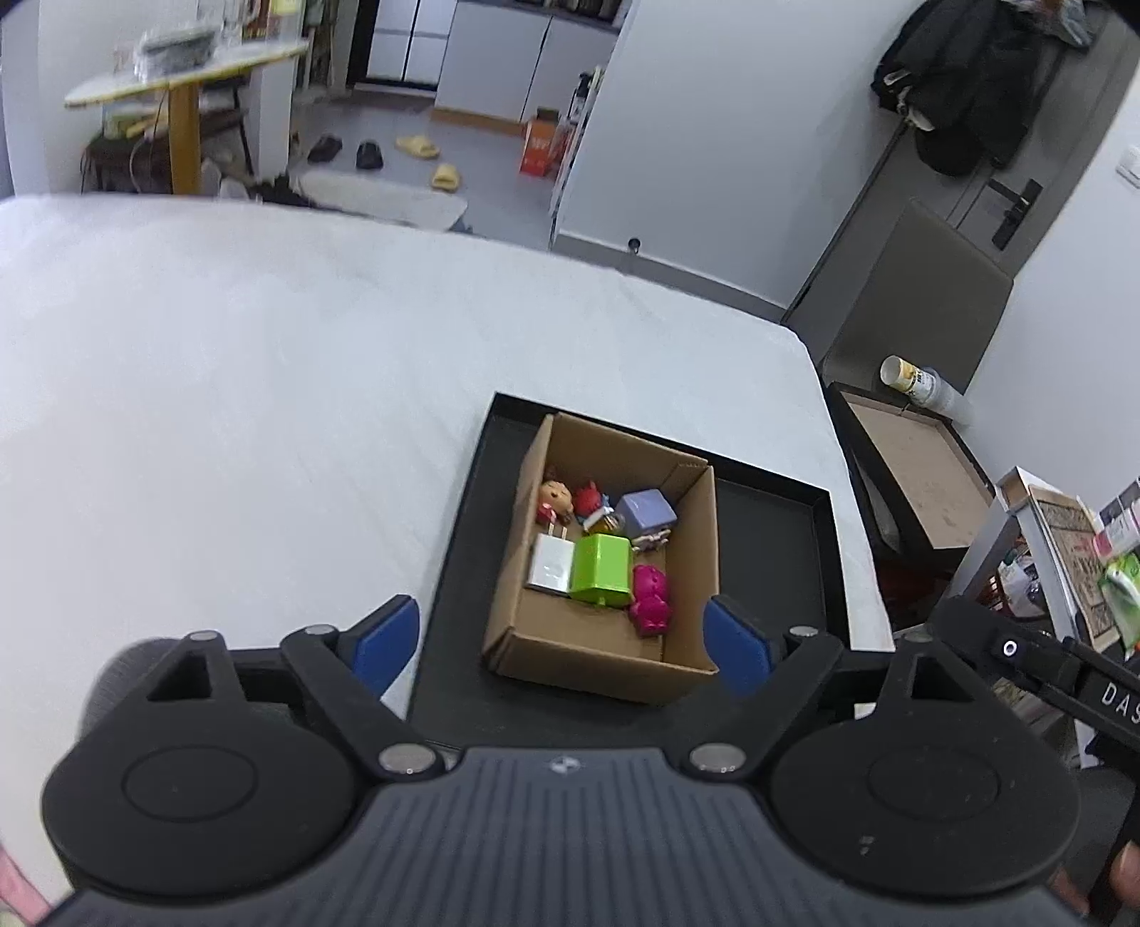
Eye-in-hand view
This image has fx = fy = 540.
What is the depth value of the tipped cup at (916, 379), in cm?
81.6 cm.
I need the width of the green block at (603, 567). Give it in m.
0.050 m.
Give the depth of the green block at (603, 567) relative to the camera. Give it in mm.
412 mm.
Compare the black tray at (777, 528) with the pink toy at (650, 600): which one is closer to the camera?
The pink toy.
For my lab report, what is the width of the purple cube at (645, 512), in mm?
45 mm.
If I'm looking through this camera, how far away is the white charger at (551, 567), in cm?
42.7 cm.
